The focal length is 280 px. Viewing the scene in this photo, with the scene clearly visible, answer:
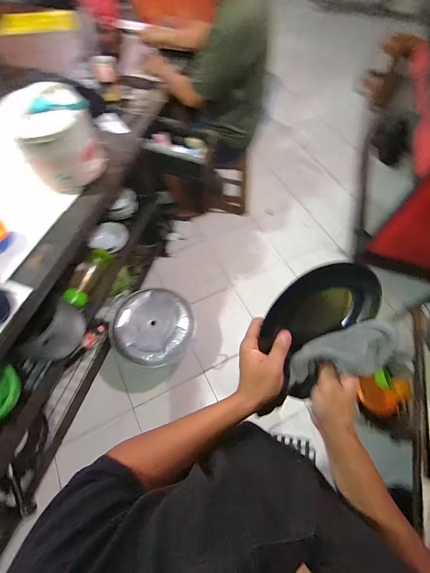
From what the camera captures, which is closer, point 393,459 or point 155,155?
point 393,459

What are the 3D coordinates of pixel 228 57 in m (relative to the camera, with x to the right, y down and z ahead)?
(0.066, -1.090, 1.329)

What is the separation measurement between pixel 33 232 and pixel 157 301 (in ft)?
2.204

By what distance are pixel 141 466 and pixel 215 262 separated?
1752mm

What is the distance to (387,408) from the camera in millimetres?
1474

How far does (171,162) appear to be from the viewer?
6.137ft

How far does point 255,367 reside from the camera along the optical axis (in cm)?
39.6

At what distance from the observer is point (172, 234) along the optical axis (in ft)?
5.997

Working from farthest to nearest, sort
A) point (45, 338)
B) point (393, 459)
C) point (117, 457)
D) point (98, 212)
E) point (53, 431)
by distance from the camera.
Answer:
point (53, 431) → point (393, 459) → point (98, 212) → point (45, 338) → point (117, 457)

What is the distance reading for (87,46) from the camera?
1657 mm

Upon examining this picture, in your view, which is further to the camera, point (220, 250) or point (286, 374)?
point (220, 250)

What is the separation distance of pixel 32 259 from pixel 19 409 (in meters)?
0.757

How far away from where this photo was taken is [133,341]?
1.375 metres

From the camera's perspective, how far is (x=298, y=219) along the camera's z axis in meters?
2.265

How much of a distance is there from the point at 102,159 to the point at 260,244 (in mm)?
1282

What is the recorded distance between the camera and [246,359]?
0.402m

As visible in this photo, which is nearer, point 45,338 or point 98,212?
point 45,338

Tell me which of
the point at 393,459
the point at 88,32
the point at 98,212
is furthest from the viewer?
the point at 88,32

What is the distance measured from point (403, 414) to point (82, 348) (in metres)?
1.723

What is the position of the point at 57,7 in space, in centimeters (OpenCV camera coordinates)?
(-86.4, -153.2, 153.5)

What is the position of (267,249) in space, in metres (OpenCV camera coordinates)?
(0.385, -0.270, 2.067)

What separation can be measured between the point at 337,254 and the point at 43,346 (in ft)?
6.765

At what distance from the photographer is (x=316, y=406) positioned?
0.395 meters
